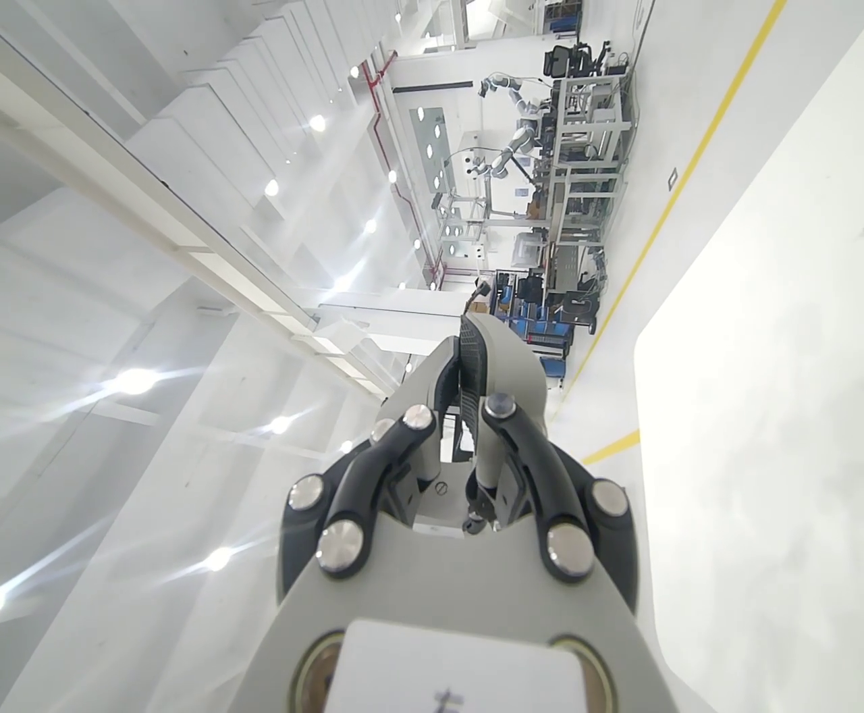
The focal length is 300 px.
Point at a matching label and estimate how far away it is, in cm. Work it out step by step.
Position in the image: (466, 665)
Edge pixels: (336, 666), (581, 666)
Size in pixels = 581 - 336 = 245 px
True size ≈ 3.7 cm
Distance = focal length · true size / size in pixels = 300 · 3.7 / 245 = 4.5 cm
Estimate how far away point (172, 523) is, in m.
3.73
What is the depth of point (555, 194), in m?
3.93
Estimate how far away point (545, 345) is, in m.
5.40
